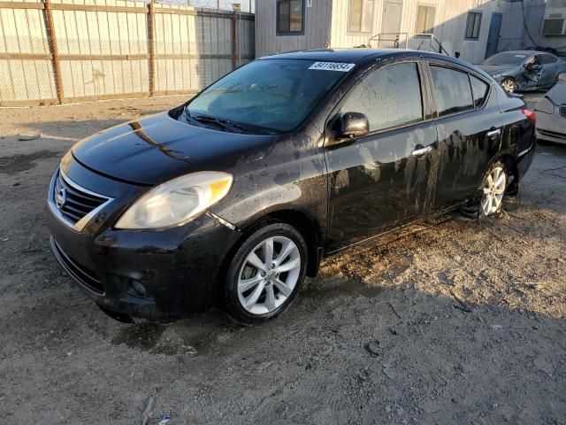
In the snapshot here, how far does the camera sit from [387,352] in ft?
9.45

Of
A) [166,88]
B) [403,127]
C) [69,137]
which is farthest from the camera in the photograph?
[166,88]

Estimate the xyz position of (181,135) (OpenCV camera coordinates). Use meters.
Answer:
(-0.71, -0.55, 3.25)

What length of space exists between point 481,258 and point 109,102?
444 inches

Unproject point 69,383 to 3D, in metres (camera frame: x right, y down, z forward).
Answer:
(-1.18, 0.94, 2.54)

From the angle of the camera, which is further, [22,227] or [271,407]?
[22,227]

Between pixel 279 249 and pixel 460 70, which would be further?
pixel 460 70

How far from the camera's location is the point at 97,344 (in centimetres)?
285

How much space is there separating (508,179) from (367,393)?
11.9 ft

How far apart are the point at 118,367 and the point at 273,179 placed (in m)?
1.44

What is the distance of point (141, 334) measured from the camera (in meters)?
2.96

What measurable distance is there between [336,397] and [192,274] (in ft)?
3.43

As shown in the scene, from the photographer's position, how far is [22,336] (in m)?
2.89

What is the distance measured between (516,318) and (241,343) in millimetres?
1954

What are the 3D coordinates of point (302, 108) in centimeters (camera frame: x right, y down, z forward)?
(14, -74, 329)

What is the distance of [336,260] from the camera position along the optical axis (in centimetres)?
404

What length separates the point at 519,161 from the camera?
5.09m

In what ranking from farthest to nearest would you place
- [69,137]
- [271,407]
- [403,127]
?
[69,137] > [403,127] > [271,407]

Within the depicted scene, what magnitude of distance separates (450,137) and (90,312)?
3.19 meters

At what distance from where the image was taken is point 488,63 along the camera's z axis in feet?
51.2

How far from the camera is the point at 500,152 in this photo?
4668mm

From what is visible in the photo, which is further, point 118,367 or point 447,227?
point 447,227

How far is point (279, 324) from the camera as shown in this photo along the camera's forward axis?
314 centimetres
